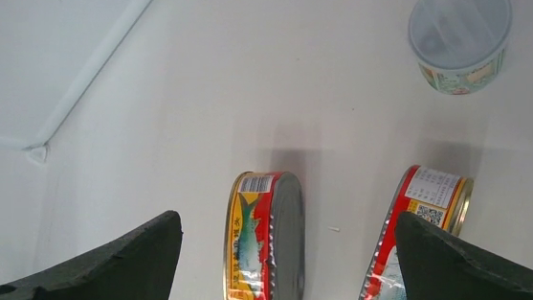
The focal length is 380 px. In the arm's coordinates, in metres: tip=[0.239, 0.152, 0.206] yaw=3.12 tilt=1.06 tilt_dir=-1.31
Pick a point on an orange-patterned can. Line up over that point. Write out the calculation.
Orange-patterned can: at (264, 227)
Where the gripper would land: (390, 215)
Error right in the image ≈ -0.088 m
Error up in the image ≈ -0.010 m
Image right, in the arm's axes = (cos(yaw), sin(yaw)) = (cos(3.12), sin(3.12)) = (-1.000, 0.022)
Image up, in the arm's axes = (-sin(yaw), cos(yaw)) = (-0.022, -1.000)
Move = error right × image right + error up × image up = -0.088 × (-1.000, 0.022) + (-0.010) × (-0.022, -1.000) = (0.088, 0.008) m
Goal = tip + move = (0.239, 0.152) + (0.088, 0.008) = (0.327, 0.160) m
Length of the move = √(0.088² + 0.008²) = 0.088 m
Already lined up (within 0.02 m)? 0.088 ≥ 0.02, so no
